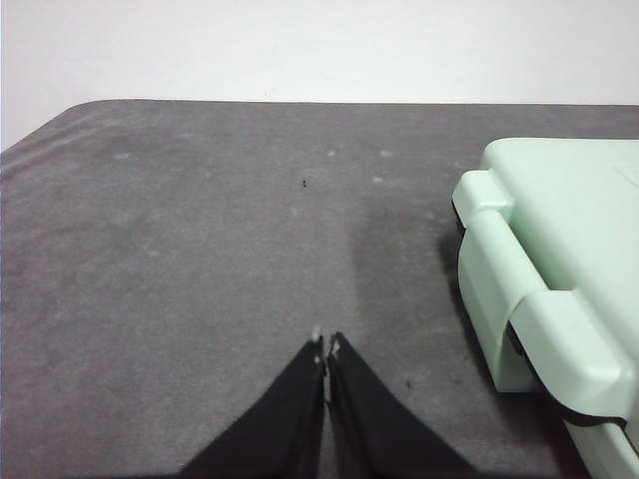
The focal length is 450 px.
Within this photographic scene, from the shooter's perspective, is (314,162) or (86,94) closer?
(314,162)

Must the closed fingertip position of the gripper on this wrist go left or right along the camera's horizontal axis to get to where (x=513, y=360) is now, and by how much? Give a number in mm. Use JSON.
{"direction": "right", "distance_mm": 91}

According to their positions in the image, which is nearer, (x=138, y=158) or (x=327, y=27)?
(x=138, y=158)

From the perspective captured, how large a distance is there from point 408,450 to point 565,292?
158 millimetres

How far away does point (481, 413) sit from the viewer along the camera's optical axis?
0.237 m

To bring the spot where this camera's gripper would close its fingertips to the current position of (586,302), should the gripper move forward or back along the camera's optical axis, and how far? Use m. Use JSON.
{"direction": "forward", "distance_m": 0.067}

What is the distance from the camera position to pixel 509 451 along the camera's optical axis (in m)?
0.220

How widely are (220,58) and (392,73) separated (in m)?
0.252

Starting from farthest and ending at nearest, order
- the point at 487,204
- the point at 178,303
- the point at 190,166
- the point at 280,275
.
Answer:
1. the point at 190,166
2. the point at 280,275
3. the point at 178,303
4. the point at 487,204

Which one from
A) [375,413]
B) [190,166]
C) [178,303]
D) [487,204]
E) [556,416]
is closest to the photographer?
[375,413]

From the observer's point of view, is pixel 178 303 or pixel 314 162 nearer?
pixel 178 303

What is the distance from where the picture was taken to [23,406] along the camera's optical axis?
23.8 centimetres

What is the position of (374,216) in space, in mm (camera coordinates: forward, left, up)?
(407, -43, 21)

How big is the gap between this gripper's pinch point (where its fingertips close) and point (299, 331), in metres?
0.166

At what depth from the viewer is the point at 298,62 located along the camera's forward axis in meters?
0.660

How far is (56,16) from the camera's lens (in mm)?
620

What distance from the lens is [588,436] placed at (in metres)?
0.183

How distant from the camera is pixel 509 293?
0.214m

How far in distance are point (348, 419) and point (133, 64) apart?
2.286 ft

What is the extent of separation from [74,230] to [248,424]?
1.185ft

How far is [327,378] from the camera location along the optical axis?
0.697 ft

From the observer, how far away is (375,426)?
0.077m

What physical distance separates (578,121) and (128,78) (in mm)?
642

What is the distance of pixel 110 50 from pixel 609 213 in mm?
662

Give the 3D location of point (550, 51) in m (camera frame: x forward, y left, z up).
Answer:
(0.659, -0.323, 0.273)

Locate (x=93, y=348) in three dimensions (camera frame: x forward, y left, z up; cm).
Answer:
(27.1, 13.9, -6.5)

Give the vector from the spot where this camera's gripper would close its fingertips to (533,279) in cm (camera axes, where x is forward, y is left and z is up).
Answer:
(9.0, -9.6, 1.1)
